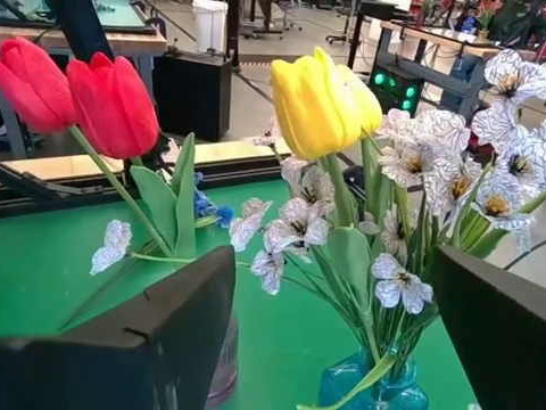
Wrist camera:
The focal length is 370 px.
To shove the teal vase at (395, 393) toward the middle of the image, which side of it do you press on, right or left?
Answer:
Right
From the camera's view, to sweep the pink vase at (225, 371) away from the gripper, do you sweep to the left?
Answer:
Yes
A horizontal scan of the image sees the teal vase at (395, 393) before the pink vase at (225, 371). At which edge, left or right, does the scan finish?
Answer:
Left
